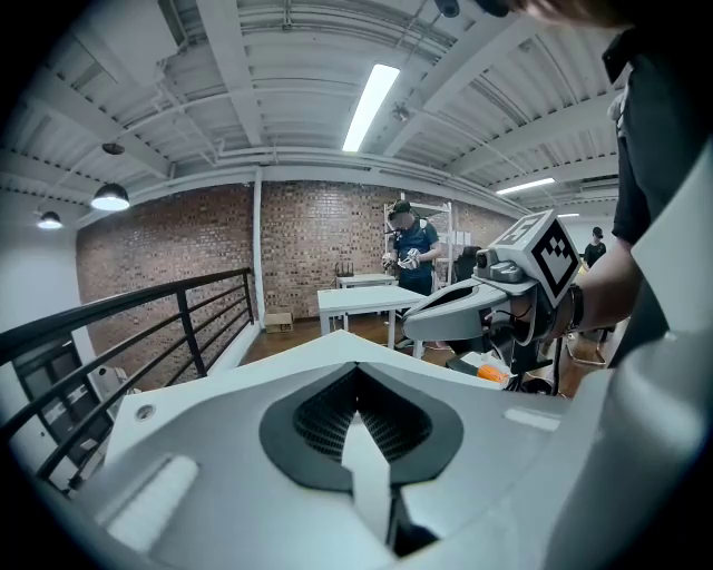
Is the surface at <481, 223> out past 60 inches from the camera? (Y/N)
Y.
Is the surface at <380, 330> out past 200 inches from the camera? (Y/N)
N.
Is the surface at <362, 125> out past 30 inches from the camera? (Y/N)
Y.
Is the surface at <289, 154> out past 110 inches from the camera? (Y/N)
N.
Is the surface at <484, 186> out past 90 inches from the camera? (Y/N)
Y.
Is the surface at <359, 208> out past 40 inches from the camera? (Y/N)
Y.
